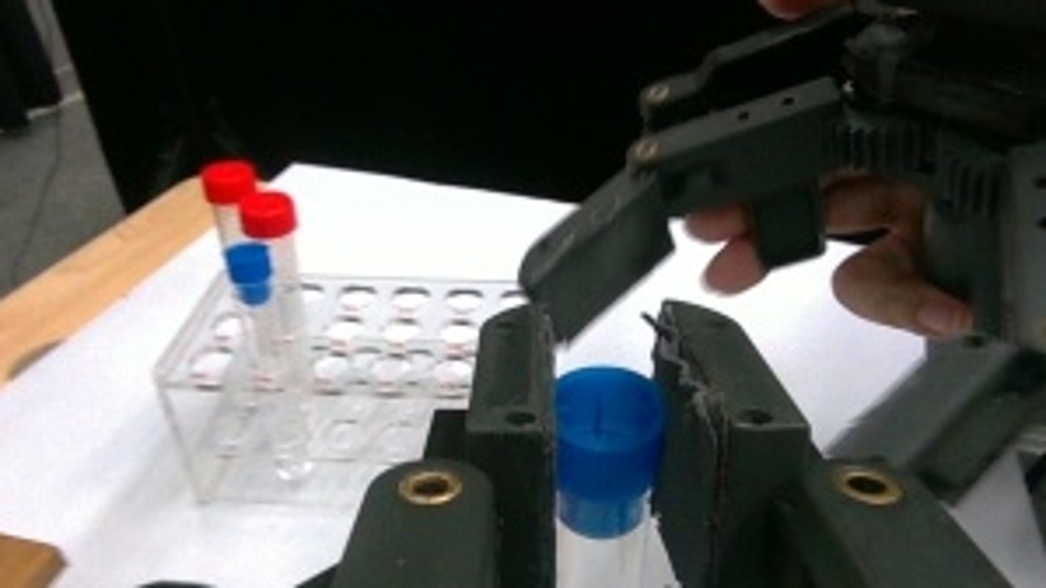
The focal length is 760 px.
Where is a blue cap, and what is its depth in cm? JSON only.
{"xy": [610, 404], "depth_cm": 8.9}
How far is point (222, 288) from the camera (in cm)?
33.9
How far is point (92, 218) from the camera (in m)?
1.820
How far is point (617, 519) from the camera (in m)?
0.092
